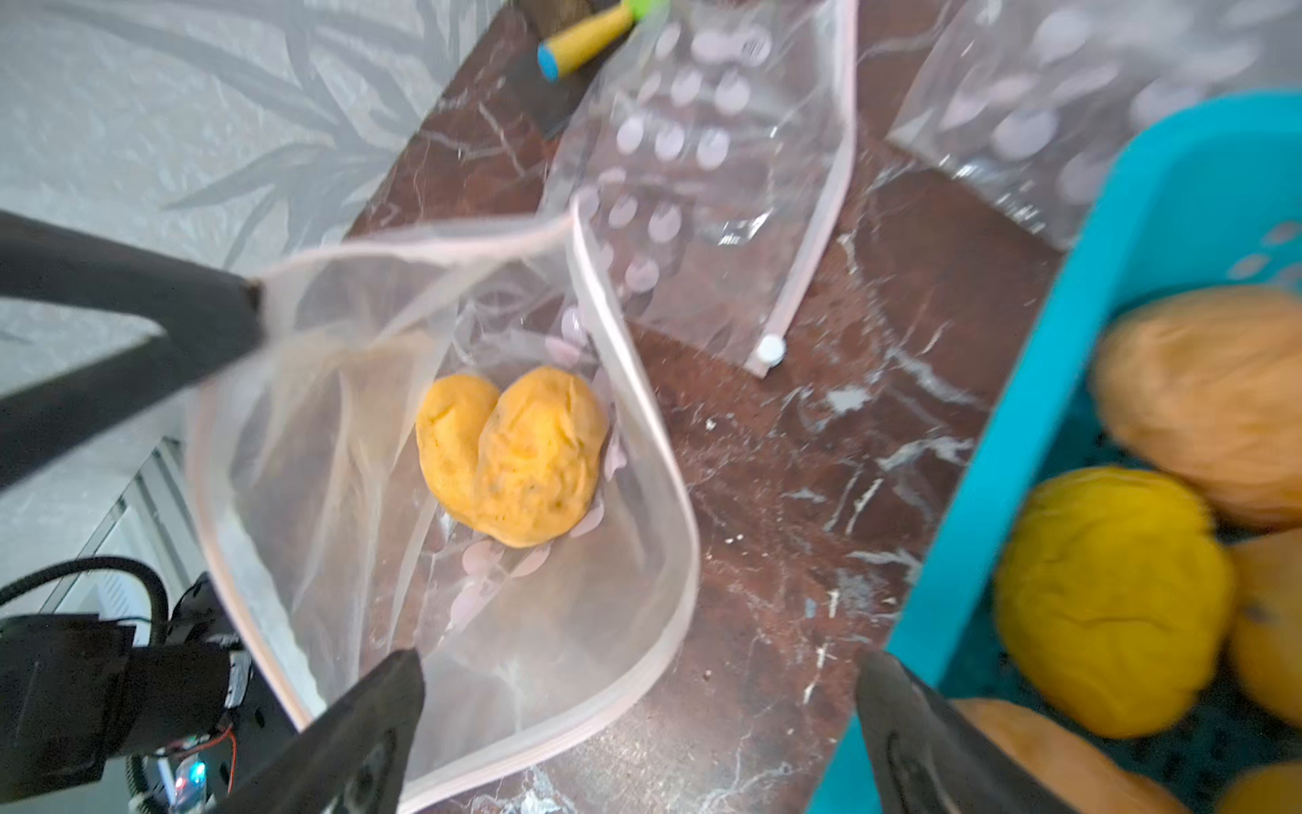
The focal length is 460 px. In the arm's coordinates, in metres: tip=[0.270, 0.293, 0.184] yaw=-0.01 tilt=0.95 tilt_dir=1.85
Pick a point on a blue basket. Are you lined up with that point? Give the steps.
Blue basket: pixel (1159, 244)
Where the gripper would land if lowered vertically: (754, 650)
Gap right in the picture ≈ 0.168 m
Gap up in the picture ≈ 0.130 m
Picture right, in the arm's axes = (cos(yaw), sin(yaw)) = (cos(-0.01), sin(-0.01)) = (1.000, -0.010)
Picture up, in the arm's axes = (-sin(yaw), cos(yaw)) = (0.010, 1.000)
Move = gap right × picture right + gap up × picture up = 0.168 × (1.000, -0.010) + 0.130 × (0.010, 1.000) = (0.169, 0.128) m
Target = tip + move = (0.270, 0.293) + (0.169, 0.128) = (0.439, 0.421) m
Distance to move = √(0.169² + 0.128²) = 0.212 m
Lined up (within 0.02 m)? 0.212 ≥ 0.02, so no
